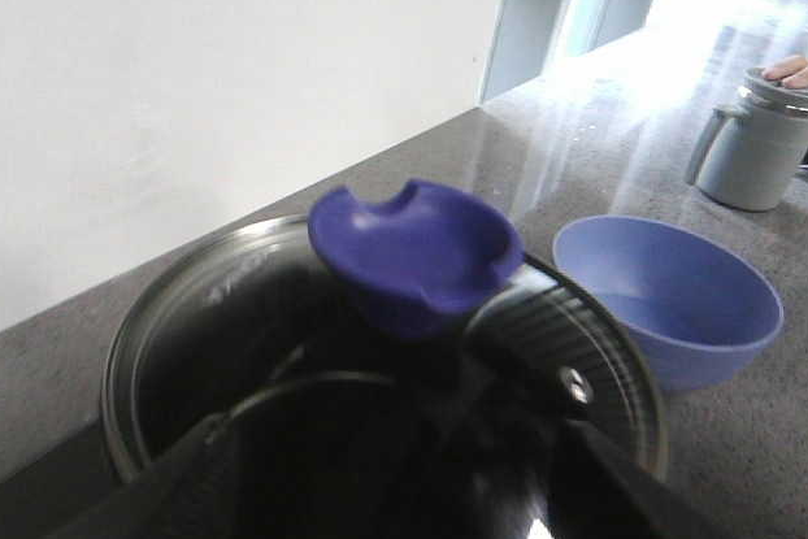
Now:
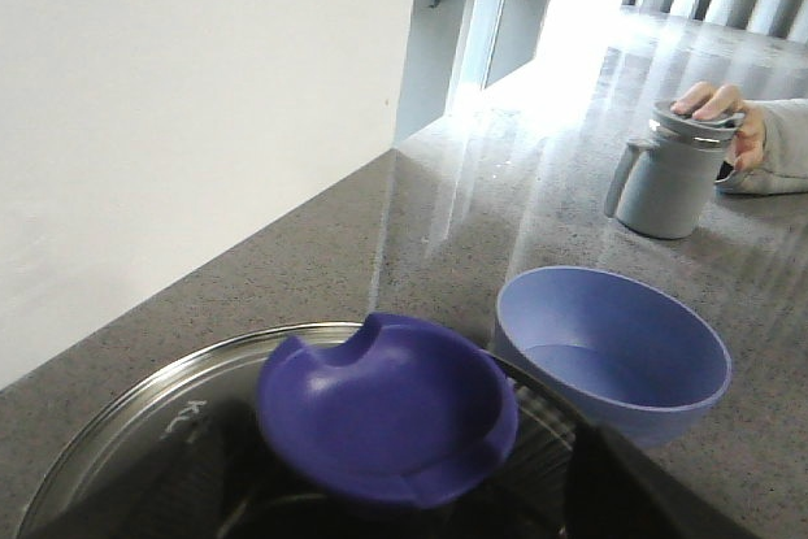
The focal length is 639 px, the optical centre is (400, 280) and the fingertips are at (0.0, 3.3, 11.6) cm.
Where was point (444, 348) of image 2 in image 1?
[469, 210]
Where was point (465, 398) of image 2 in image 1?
[480, 247]
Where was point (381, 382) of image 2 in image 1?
[412, 230]
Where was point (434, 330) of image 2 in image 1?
[463, 198]
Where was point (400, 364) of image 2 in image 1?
[431, 221]
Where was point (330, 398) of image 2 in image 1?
[369, 234]
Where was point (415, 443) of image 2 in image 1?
[432, 274]
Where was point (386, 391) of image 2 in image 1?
[415, 237]
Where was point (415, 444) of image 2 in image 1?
[432, 274]
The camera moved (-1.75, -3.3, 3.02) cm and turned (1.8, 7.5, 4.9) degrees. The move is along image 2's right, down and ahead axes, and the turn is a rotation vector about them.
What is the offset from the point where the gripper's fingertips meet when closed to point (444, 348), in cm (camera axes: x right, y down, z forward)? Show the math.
In image 1: (469, 210)
Lens distortion: small
With the camera's turn undone = (469, 210) rotated by (-1.8, -7.5, -4.9) degrees = (380, 229)
Shift in y = 229 - 348 = -119 px
Pixels from centre = 229 - 280 = -51 px
Depth = (focal length * move down - pixels from centre * move ahead) / shift = (639 * (-3.3) - (-51) * 3.02) / (-119) = (-2108.7 - (-154.02)) / (-119) = -1954.68 / (-119) = 16.4 cm
Right of the camera = (x - centre x) * depth / focal length = (444 - 400) * 16.4 / 639 = 1.1 cm
Down from the camera = (y - centre y) * depth / focal length = (348 - 280) * 16.4 / 639 = 1.7 cm
Offset = (right, down, depth) - fingertips = (1.1, 1.7, 16.4) - (0.0, 3.3, 11.6) = (1.1, -1.6, 4.8) cm
Would closing now pinch that exact spot? no
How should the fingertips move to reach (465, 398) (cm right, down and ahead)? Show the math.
In image 1: (480, 247)
Lens distortion: small
With the camera's turn undone = (480, 247) rotated by (-1.8, -7.5, -4.9) degrees = (394, 264)
Shift in y = 264 - 398 = -134 px
Pixels from centre = 264 - 280 = -16 px
Depth = (focal length * move down - pixels from centre * move ahead) / shift = (639 * (-3.3) - (-16) * 3.02) / (-134) = (-2108.7 - (-48.32)) / (-134) = -2060.38 / (-134) = 15.4 cm
Right of the camera = (x - centre x) * depth / focal length = (465 - 400) * 15.4 / 639 = 1.6 cm
Down from the camera = (y - centre y) * depth / focal length = (398 - 280) * 15.4 / 639 = 2.8 cm
Offset = (right, down, depth) - fingertips = (1.6, 2.8, 15.4) - (0.0, 3.3, 11.6) = (1.6, -0.5, 3.8) cm
Would closing now pinch that exact spot? no
